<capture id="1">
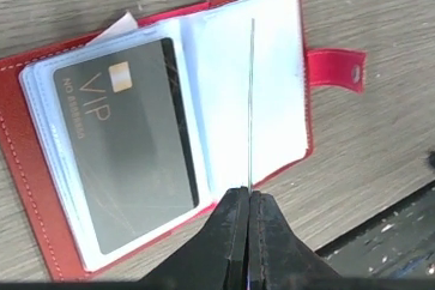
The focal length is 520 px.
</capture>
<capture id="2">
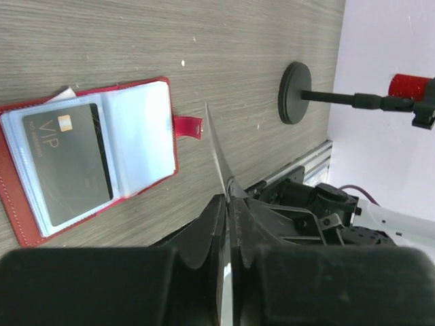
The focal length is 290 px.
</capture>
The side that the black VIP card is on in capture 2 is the left.
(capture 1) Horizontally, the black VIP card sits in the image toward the left.
